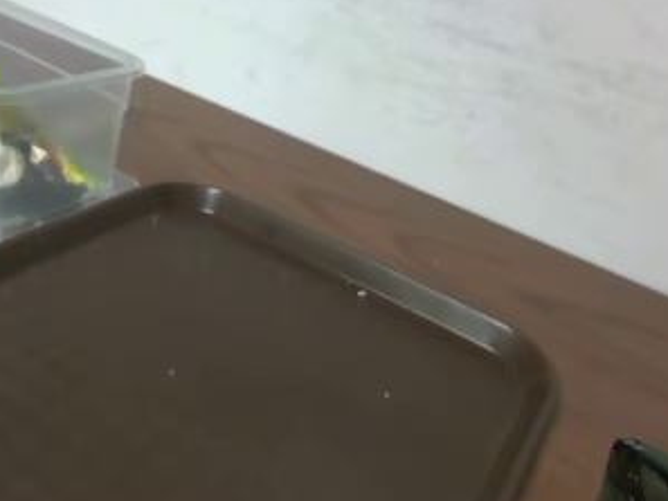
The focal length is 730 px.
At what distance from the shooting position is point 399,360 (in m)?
0.426

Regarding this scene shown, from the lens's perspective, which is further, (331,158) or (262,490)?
(331,158)

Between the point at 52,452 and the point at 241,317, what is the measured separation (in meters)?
0.146

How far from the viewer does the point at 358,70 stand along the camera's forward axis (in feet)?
2.120

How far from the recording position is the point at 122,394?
34.2 centimetres

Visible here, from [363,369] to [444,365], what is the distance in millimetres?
53

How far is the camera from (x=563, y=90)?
1.892ft

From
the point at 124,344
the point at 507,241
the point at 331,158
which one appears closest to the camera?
the point at 124,344

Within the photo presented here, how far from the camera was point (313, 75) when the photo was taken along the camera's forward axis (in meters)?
0.669

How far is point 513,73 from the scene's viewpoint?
589 mm

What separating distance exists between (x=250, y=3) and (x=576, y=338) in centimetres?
40.9

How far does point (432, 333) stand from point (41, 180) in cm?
26.2

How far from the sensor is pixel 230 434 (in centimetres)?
33.9

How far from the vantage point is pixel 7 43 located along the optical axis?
529 millimetres

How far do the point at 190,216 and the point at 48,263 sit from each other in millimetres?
120

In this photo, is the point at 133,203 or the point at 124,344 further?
the point at 133,203

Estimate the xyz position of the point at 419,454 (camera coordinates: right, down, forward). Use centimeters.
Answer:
(4.0, 9.9, 36.4)

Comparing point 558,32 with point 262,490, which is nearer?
point 262,490

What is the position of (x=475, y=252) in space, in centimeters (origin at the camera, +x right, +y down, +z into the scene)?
(10.5, 0.1, 57.7)

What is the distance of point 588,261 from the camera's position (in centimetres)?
61.0

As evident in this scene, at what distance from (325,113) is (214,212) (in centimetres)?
19.6

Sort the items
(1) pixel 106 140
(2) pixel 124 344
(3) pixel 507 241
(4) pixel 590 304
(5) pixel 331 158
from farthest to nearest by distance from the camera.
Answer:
(5) pixel 331 158 > (3) pixel 507 241 > (4) pixel 590 304 > (1) pixel 106 140 > (2) pixel 124 344

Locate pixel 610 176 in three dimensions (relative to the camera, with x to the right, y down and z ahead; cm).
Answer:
(20.4, -5.6, 58.1)
